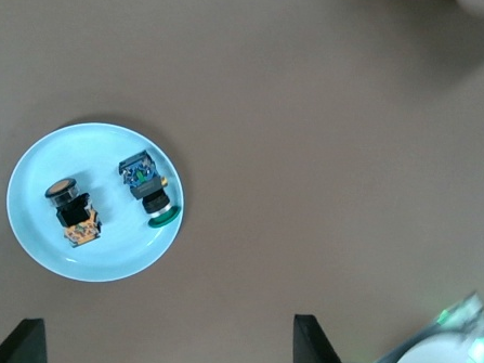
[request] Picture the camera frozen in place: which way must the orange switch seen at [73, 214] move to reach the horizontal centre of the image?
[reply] right
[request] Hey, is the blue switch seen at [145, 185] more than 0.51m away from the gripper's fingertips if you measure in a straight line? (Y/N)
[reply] N
